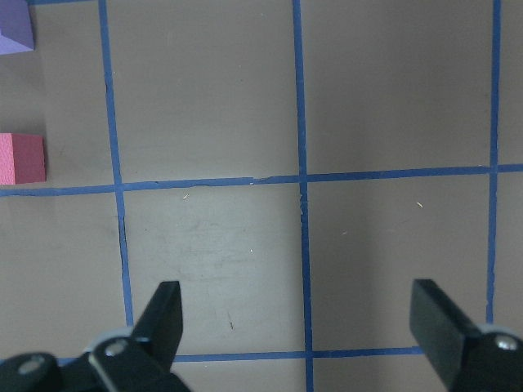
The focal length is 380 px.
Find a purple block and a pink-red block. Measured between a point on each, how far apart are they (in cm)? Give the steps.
Purple block: pixel (15, 20), depth: about 44.8 cm
Pink-red block: pixel (22, 165), depth: about 45.8 cm
Gap in the image plane: about 17.0 cm
Depth gap = 45.8 - 44.8 = 1.0 cm
Distance = sqrt(gap in the image plane^2 + depth gap^2) = sqrt(17.0^2 + 1.0^2) = 17.0 cm
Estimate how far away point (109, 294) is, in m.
0.517
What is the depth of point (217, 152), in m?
0.490
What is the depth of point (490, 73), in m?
0.469
